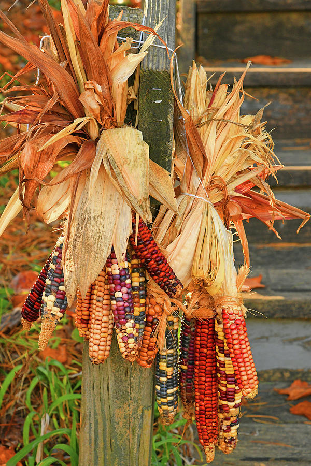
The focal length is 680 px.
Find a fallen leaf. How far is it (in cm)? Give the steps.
Position in the image: (266, 60)
Endpoints: (241, 60), (291, 61)
Size in the image = sqrt((291 - 241)**2 + (61 - 60)**2) = 50 px
Physical size ~ 11.6 cm
Distance from the camera = focal length * physical size / size in the image = 680 * 11.6 / 50 = 157.8 cm
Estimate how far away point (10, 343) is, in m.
1.328
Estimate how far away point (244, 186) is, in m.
0.825
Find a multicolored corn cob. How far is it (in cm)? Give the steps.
Position in the image: (206, 386)
Endpoints: (204, 320), (208, 462)
Size in the image = sqrt((208 - 204)**2 + (462 - 320)**2) = 142 px
Physical size ~ 17.1 cm
Distance from the camera = focal length * physical size / size in the image = 680 * 17.1 / 142 = 81.9 cm
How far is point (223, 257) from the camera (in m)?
0.777
